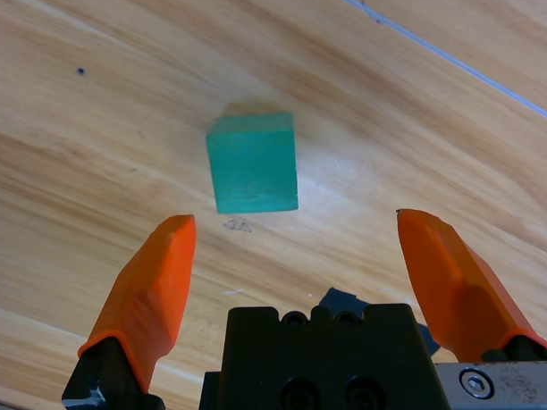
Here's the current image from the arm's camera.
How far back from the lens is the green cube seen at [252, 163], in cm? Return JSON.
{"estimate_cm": 16.4}
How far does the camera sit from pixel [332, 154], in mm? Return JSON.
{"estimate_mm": 201}
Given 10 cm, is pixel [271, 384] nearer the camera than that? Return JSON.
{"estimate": true}
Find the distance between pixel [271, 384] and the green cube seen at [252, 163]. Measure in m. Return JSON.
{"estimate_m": 0.114}
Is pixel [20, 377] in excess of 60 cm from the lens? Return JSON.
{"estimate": false}
